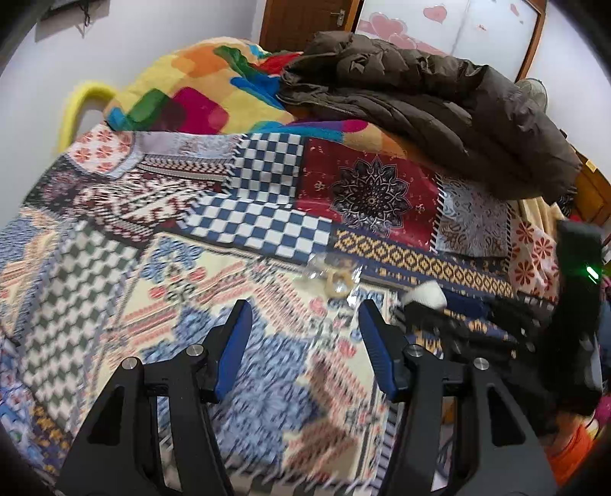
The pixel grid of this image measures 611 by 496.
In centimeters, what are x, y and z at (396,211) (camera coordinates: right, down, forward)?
(12.8, -4.9, 31.2)

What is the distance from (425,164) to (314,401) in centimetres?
31.5

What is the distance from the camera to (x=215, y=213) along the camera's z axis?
0.229 metres

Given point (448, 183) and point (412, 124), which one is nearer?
point (412, 124)

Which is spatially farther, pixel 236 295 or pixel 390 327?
pixel 236 295

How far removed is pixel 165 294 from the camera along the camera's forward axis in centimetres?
16.8

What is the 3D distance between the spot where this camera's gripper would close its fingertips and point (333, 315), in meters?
0.060

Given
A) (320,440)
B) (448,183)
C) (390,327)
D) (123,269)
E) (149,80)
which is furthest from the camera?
(149,80)

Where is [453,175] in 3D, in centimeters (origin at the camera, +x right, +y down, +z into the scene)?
(21.5, -10.3, 28.3)

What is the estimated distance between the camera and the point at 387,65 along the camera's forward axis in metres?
0.253

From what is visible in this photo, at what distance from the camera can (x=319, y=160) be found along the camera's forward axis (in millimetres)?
295

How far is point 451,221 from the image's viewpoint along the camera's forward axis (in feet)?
0.943

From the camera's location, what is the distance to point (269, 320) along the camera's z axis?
17.1cm

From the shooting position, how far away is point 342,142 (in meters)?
0.280

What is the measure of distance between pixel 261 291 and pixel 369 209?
0.204m

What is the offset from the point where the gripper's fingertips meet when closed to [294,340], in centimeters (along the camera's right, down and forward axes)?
(-0.9, 3.5, 3.5)

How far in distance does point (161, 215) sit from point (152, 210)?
0.016 meters

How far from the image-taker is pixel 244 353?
15.3cm

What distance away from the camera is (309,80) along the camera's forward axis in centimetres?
38.4

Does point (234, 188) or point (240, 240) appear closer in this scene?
point (240, 240)

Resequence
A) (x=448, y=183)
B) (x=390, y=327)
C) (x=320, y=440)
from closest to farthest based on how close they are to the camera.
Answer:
(x=390, y=327) < (x=320, y=440) < (x=448, y=183)

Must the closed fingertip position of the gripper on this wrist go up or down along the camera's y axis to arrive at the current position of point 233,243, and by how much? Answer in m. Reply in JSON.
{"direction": "up", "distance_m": 0.037}

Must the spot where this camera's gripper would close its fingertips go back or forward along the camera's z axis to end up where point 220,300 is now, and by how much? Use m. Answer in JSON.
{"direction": "forward", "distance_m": 0.044}

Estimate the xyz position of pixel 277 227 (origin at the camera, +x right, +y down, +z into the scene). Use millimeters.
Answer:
(-28, -17, 226)

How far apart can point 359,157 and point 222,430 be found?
32.0 cm

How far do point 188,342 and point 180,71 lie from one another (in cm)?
51.7

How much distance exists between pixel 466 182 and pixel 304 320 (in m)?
0.303
